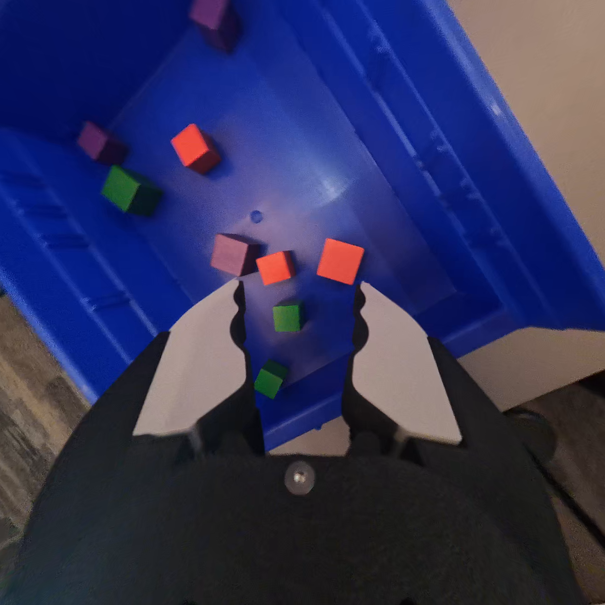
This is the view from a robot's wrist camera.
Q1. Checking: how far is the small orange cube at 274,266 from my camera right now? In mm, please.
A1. 181 mm

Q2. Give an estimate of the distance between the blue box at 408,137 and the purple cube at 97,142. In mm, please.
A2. 218 mm

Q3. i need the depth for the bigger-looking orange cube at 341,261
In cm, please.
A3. 16.7 cm

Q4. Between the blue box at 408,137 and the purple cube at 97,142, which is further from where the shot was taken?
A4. the purple cube

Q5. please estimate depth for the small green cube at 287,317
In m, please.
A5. 0.187 m

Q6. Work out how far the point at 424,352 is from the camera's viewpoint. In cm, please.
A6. 8.4 cm

